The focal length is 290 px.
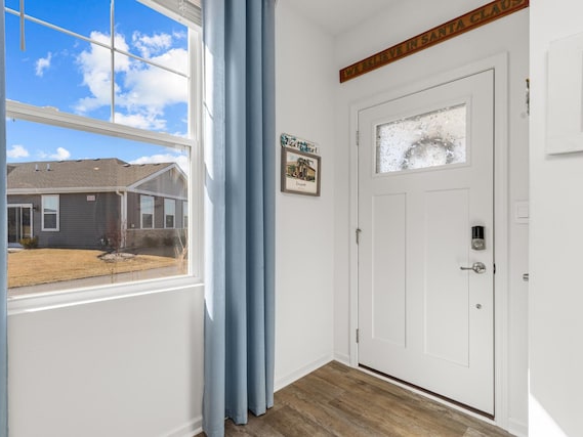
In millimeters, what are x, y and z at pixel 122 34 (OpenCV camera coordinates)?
(-865, -945, 1504)

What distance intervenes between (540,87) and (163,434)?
2414 millimetres

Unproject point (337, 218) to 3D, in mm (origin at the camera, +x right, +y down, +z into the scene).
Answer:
(414, 1, 2571)

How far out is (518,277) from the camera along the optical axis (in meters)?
1.66

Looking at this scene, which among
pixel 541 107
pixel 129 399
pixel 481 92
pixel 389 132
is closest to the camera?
pixel 541 107

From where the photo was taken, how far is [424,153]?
2079 millimetres

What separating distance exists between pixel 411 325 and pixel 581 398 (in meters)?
1.09

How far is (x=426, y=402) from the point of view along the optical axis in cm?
192

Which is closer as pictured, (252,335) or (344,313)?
(252,335)

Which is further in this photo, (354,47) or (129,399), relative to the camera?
(354,47)

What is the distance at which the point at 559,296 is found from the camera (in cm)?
108

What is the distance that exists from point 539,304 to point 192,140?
187cm

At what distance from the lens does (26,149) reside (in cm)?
125

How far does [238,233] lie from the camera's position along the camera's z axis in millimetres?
1703

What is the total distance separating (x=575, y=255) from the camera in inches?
41.3

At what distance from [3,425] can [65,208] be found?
2.76 ft

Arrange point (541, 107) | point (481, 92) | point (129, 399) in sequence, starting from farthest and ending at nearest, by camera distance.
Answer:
point (481, 92) > point (129, 399) > point (541, 107)

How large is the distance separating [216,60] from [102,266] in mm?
1244

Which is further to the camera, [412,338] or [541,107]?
[412,338]

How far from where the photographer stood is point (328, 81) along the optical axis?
2544 millimetres

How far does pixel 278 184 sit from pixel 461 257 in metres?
1.35

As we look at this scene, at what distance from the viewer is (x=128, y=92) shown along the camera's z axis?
5.00 ft

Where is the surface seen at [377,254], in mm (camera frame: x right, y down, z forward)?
(693, 289, 2306)
